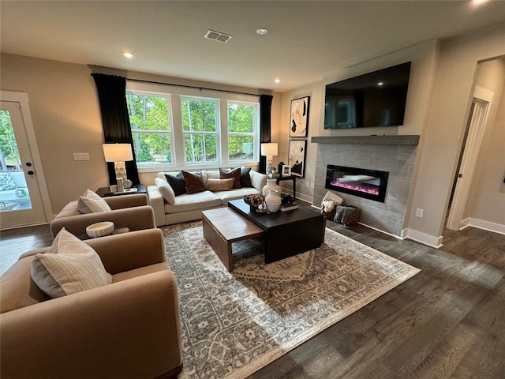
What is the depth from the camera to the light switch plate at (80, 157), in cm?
341.3
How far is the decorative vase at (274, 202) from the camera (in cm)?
254.3
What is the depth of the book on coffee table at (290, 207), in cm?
267.1
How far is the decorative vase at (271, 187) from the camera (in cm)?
261.9
